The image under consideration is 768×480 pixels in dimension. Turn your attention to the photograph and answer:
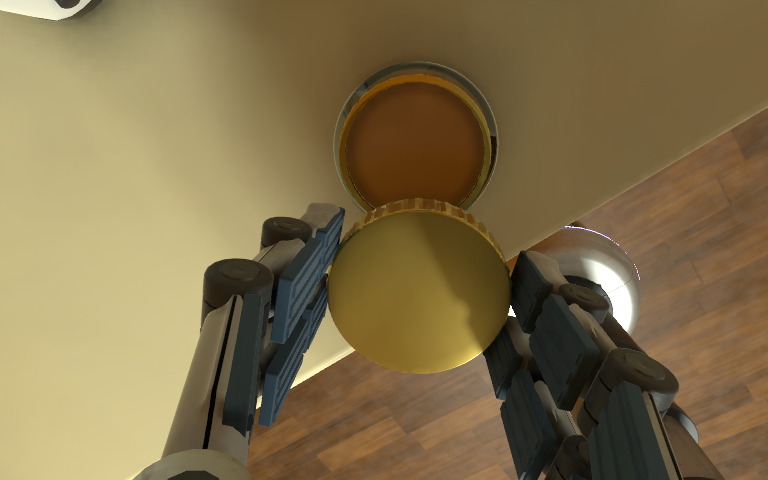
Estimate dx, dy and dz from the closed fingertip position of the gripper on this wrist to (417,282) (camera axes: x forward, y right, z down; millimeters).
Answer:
(4, 0, -8)

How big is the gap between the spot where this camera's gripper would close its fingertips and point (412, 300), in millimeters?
7

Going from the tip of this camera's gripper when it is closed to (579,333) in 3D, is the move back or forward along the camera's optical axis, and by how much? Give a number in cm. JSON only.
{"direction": "back", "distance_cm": 4.3}

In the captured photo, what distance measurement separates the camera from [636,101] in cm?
26.9

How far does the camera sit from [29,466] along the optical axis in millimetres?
436

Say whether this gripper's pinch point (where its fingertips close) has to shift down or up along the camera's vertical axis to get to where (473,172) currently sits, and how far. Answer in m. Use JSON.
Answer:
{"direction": "up", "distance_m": 0.058}

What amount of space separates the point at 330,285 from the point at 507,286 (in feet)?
0.209

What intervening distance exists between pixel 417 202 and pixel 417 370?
0.218 ft

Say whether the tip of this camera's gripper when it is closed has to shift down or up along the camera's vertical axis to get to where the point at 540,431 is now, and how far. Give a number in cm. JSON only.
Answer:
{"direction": "down", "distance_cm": 2.7}

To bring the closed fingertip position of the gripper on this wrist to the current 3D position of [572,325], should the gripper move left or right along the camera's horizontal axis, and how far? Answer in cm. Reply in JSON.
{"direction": "right", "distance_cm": 3.7}

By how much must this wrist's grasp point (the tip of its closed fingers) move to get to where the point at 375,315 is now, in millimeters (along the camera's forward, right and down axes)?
(10, -15, 5)

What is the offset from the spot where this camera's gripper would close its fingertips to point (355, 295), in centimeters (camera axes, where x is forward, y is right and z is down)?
(0.8, -2.2, -0.3)

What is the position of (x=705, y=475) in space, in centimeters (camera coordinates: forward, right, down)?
(46.1, 35.5, 26.0)

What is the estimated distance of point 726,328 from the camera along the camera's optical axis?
4.250 ft

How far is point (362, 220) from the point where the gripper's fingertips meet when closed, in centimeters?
3.6

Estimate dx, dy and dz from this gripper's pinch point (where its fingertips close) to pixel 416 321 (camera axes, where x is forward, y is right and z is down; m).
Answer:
(0.009, 0.000, 0.007)

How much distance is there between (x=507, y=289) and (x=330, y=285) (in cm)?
6.4

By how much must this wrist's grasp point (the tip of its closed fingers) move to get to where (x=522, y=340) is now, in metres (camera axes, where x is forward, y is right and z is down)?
(0.002, 0.038, 0.012)

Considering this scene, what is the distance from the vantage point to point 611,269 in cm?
84.7

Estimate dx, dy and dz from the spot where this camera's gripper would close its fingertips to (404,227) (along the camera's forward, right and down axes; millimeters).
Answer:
(-3, -5, -28)
